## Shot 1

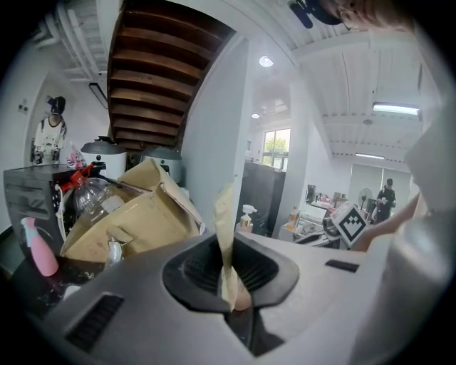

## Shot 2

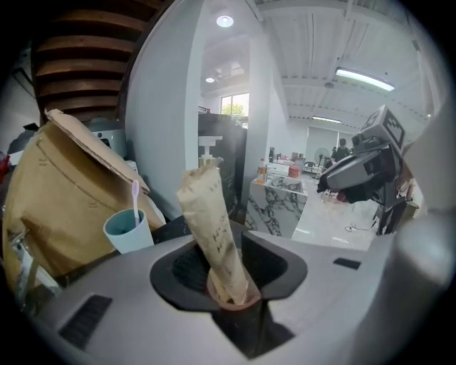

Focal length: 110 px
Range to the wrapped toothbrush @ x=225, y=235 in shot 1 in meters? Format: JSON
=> {"result_m": 0.1}
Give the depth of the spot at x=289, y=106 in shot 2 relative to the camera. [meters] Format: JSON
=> {"result_m": 3.7}
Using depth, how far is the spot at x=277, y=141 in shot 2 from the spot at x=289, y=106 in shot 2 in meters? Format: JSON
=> {"result_m": 1.8}
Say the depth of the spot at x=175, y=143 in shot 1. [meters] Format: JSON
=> {"result_m": 2.1}
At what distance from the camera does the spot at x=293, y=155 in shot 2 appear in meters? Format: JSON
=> {"result_m": 5.3}
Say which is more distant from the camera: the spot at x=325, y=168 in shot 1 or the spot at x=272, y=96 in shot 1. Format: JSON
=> {"result": "spot at x=325, y=168 in shot 1"}
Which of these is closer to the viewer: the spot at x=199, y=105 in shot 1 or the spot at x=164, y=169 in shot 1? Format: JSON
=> {"result": "spot at x=164, y=169 in shot 1"}
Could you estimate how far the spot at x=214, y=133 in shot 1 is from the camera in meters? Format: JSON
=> {"result_m": 1.0}
